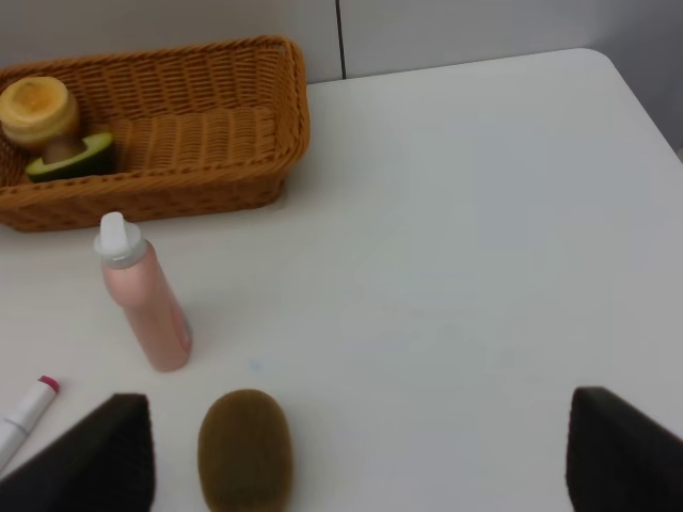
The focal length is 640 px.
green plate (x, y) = No green plate visible
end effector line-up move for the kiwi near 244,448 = 2.3 inches to the left, 6.5 inches down
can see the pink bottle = True
